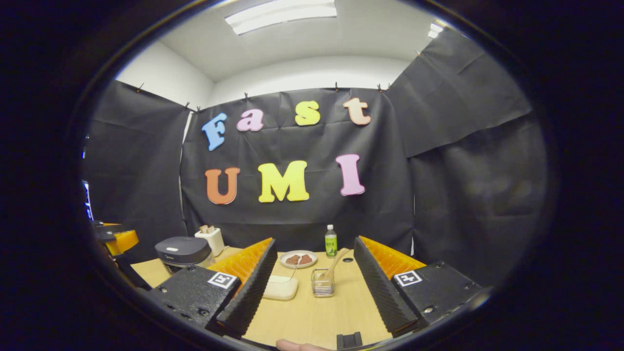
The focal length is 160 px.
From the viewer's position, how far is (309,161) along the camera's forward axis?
3.572 feet

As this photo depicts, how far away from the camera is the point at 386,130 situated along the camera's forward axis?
106.8 centimetres

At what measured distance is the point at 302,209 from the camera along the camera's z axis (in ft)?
3.377

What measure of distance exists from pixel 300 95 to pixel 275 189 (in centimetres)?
88.5

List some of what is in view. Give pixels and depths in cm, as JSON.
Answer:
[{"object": "spoon", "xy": [333, 265], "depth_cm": 47.1}, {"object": "holder", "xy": [322, 283], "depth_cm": 41.5}]

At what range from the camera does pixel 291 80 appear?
160.7 cm

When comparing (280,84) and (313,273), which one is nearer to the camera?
(313,273)

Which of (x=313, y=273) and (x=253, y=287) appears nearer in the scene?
(x=253, y=287)

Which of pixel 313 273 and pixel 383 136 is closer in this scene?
pixel 313 273

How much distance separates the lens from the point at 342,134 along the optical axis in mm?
1096

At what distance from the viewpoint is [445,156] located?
64.1 centimetres

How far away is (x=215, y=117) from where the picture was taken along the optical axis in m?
1.124

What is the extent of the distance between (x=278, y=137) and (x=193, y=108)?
1.082 metres

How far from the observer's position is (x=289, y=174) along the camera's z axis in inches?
42.26

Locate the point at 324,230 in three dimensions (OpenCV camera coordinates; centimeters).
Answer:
(7.6, 39.4, 100.5)

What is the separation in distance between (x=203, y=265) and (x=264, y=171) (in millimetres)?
823

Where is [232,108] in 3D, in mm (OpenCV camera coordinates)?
(-708, -699, 1140)

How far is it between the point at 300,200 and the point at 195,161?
0.962m
